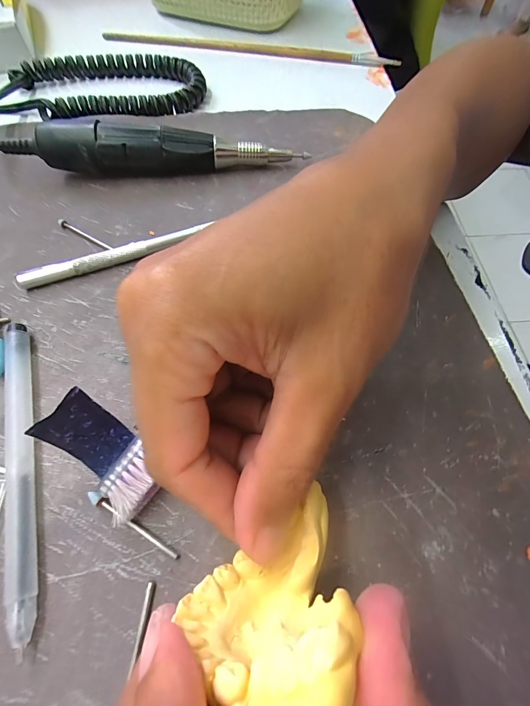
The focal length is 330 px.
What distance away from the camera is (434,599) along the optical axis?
0.378 ft

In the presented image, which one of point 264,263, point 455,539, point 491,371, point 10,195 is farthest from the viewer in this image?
point 10,195

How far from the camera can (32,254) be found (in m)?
0.187

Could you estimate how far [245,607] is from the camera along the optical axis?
0.092 m

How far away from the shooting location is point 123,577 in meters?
0.117

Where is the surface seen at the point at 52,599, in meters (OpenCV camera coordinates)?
(-0.075, 0.087, 0.114)

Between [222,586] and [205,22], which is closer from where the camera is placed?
[222,586]

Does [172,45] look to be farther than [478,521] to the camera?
Yes

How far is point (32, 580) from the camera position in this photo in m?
0.113

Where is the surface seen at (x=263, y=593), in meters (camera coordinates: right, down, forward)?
(-0.001, 0.071, 0.096)

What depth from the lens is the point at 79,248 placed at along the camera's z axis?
191 millimetres

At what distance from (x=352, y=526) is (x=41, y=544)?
118 millimetres

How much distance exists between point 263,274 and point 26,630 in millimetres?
137

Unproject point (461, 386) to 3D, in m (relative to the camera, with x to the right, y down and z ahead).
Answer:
(0.092, 0.016, 0.153)

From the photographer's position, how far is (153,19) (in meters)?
0.343

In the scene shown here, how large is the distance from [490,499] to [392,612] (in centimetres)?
9.0

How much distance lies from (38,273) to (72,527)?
127 mm

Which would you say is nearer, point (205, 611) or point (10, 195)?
point (205, 611)

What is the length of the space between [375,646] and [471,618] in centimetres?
7.8

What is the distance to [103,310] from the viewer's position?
17.1cm

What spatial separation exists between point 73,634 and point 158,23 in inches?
19.66

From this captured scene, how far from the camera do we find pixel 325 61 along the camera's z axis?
0.978ft

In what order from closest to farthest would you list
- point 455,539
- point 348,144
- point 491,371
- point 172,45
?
point 455,539 < point 491,371 < point 348,144 < point 172,45
